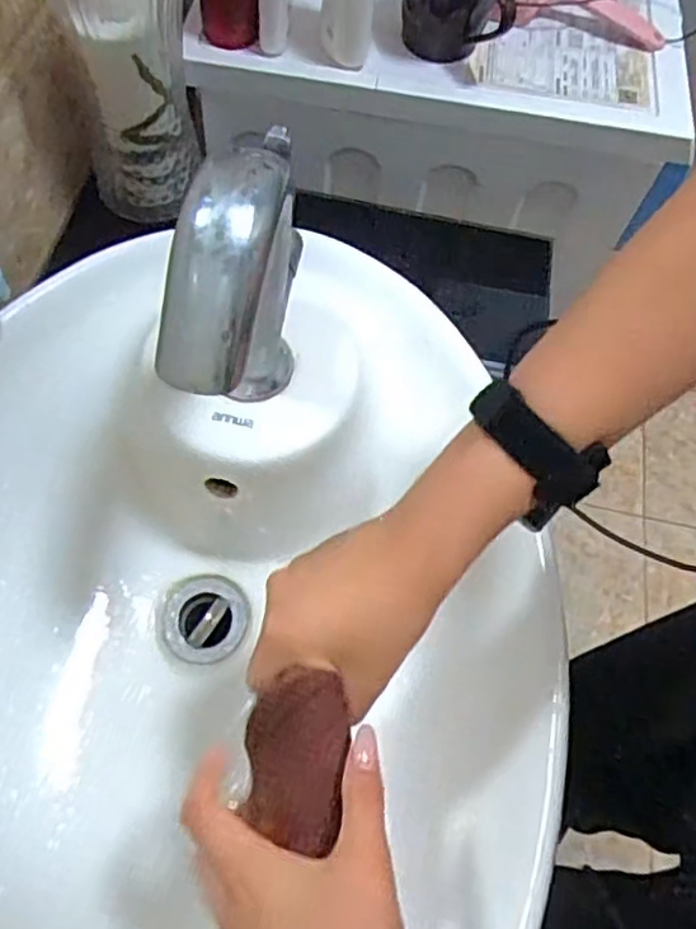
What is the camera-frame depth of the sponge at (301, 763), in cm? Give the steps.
Edge pixels: (309, 668), (288, 852)
Physical size across the line of sight ~ 8.2 cm
Size in pixels = sqrt((309 - 288)**2 + (852 - 668)**2) = 185 px
Focal length ~ 740 px
Distance = focal length * physical size / size in pixels = 740 * 8.2 / 185 = 32.8 cm
